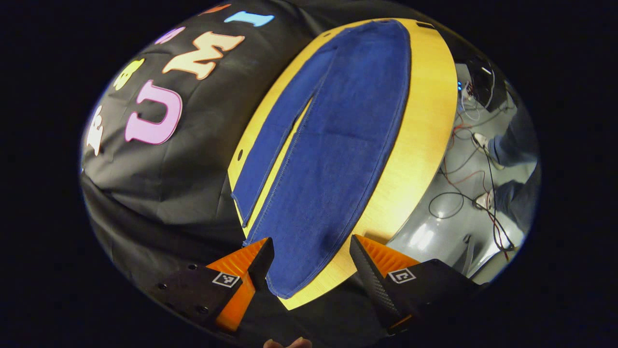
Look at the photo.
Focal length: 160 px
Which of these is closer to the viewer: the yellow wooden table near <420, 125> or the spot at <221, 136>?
The yellow wooden table near <420, 125>
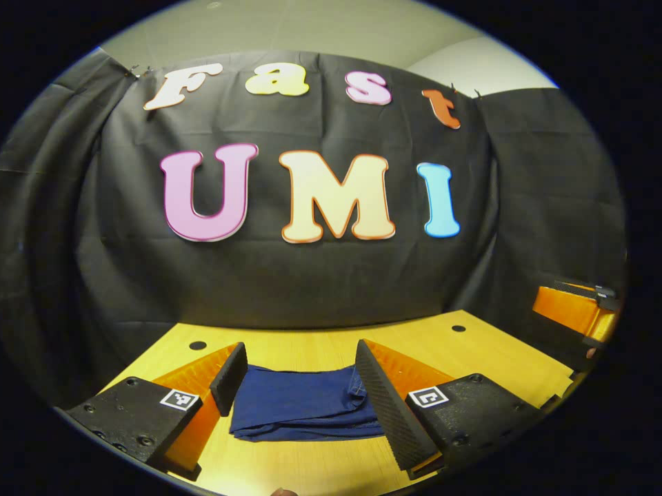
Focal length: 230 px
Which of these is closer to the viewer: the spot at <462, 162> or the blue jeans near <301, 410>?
The blue jeans near <301, 410>
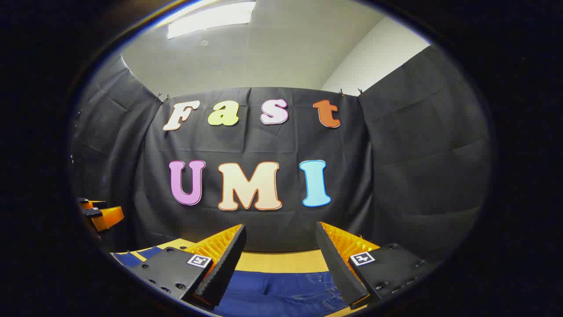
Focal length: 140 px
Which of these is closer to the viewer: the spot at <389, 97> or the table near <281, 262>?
The table near <281, 262>
